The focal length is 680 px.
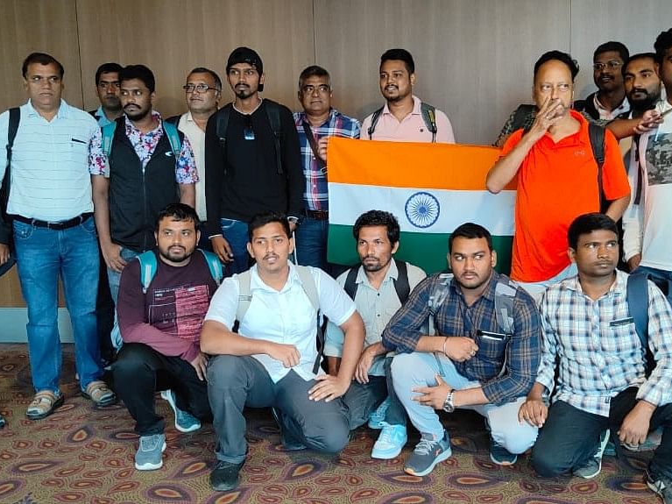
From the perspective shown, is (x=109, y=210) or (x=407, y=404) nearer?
(x=407, y=404)

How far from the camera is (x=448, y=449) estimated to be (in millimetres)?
2895

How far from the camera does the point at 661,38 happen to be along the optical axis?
9.00ft

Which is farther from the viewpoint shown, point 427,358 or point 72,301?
point 72,301

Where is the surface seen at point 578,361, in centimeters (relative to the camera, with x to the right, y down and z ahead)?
(95, 43, 268)

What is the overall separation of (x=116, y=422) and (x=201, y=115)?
69.3 inches

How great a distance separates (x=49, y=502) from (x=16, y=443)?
67 cm

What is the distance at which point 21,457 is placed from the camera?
2.98 metres

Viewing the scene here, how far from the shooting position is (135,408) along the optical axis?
2875mm

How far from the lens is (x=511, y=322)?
273cm

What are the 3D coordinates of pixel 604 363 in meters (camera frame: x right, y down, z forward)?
(1.03, 0.43, 2.64)

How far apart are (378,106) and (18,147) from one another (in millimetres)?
2440

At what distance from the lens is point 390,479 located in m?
2.72

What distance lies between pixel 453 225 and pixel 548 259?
836mm

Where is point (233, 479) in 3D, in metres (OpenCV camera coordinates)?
(-0.40, 0.89, 2.66)

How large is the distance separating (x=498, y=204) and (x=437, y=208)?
0.31m

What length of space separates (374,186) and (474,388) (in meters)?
1.32

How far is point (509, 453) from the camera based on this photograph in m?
2.83

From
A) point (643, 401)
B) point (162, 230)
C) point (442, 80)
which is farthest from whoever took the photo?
point (442, 80)

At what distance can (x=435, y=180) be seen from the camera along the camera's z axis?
364 cm

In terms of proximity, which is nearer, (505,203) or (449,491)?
(449,491)

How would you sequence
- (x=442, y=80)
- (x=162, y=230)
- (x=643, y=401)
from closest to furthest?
1. (x=643, y=401)
2. (x=162, y=230)
3. (x=442, y=80)

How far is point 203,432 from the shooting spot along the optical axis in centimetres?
320
